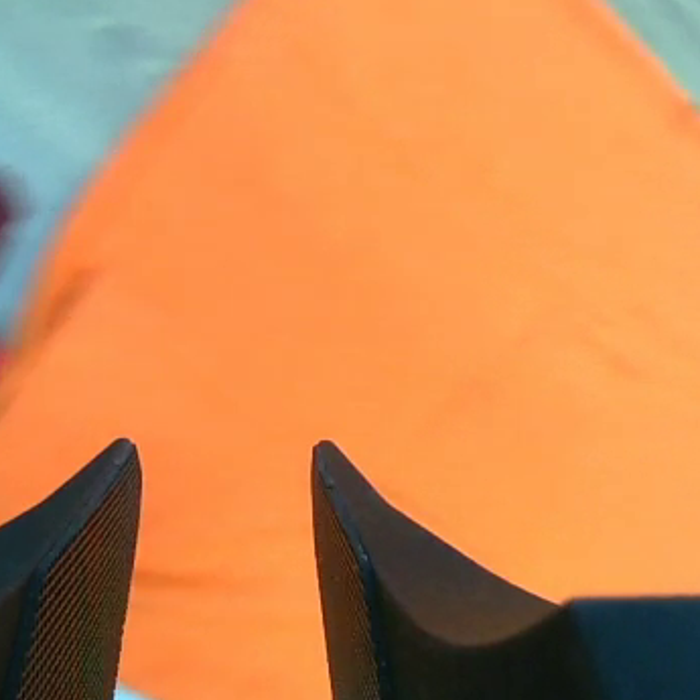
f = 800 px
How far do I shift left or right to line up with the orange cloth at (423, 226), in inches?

right 2.8

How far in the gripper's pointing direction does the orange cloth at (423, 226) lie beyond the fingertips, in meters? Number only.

0.154

